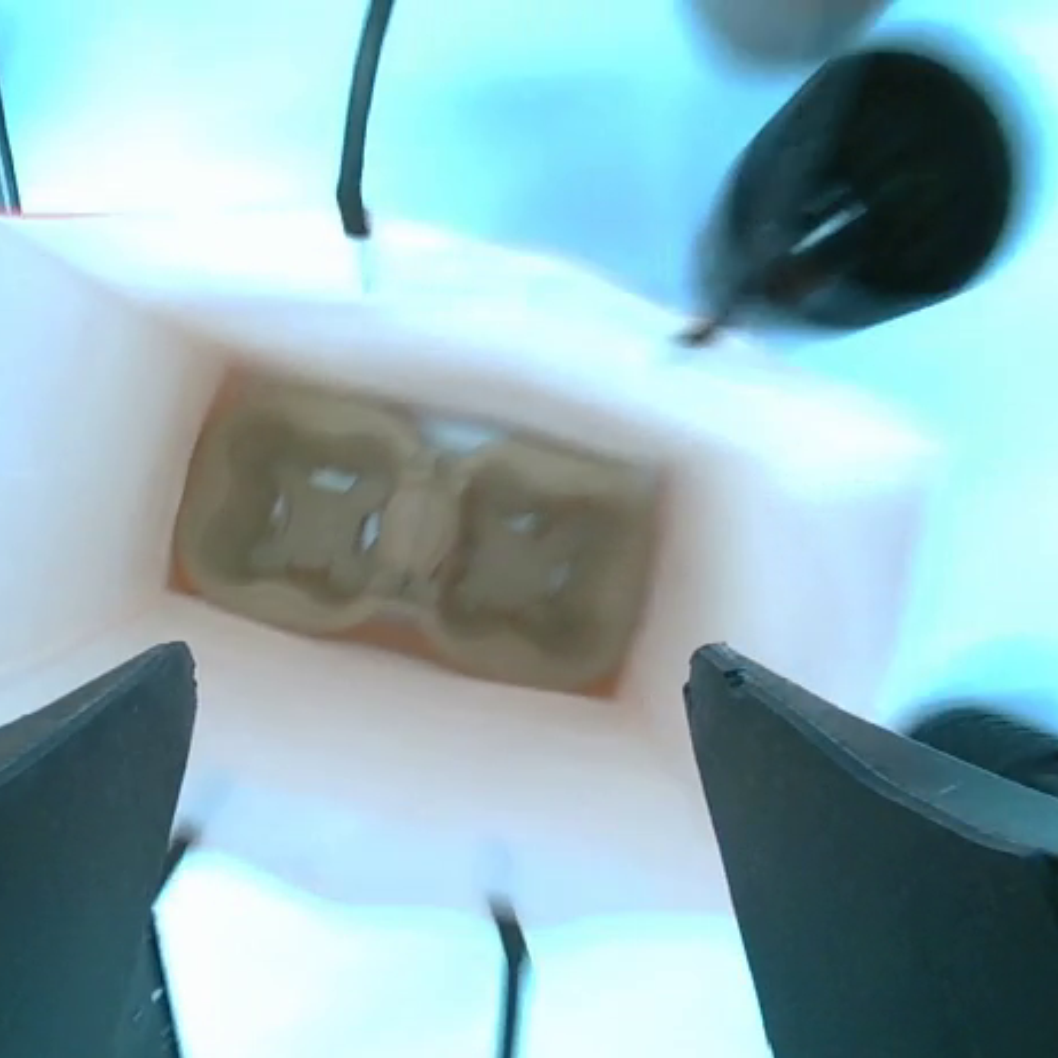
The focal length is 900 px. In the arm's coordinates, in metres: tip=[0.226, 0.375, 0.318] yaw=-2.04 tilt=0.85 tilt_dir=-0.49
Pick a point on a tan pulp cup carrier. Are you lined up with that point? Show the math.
Tan pulp cup carrier: at (493, 559)
Spot straight below the gripper: (433, 572)
Gap right in the image ≈ 0.029 m
Gap up in the image ≈ 0.004 m
Image right, in the arm's axes = (cos(yaw), sin(yaw)) = (cos(-2.04), sin(-2.04)) = (-0.452, -0.892)
Image up, in the arm's axes = (-sin(yaw), cos(yaw)) = (0.892, -0.452)
Move = gap right × image right + gap up × image up = 0.029 × (-0.452, -0.892) + 0.004 × (0.892, -0.452) = (-0.010, -0.028) m
New position = tip + move = (0.226, 0.375) + (-0.010, -0.028) = (0.216, 0.347) m
Distance to move = √((-0.010)² + (-0.028)²) = 0.030 m
Lined up (within 0.02 m)? 0.030 ≥ 0.02, so no
